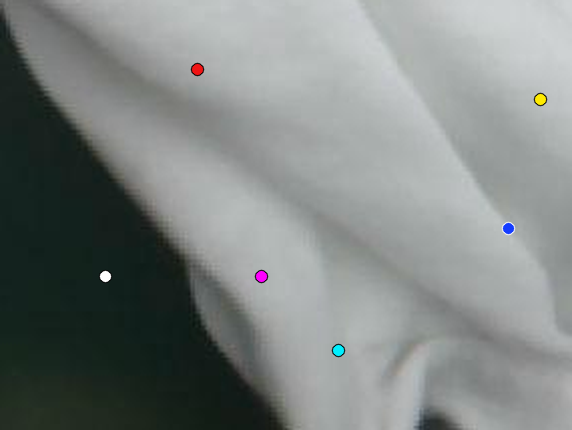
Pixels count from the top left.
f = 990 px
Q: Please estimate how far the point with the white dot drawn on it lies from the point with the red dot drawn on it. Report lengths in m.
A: Approximately 0.031 m.
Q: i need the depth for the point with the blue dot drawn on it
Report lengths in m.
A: Approximately 0.114 m.
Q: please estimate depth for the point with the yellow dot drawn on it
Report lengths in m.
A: Approximately 0.105 m.
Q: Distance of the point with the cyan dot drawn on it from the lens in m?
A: Approximately 0.110 m.
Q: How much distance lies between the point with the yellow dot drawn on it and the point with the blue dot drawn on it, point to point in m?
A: Approximately 0.016 m.
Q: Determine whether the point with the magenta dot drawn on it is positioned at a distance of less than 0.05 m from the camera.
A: Nope.
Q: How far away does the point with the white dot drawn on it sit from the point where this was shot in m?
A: Approximately 0.118 m.
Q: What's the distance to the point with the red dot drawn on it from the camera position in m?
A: Approximately 0.099 m.
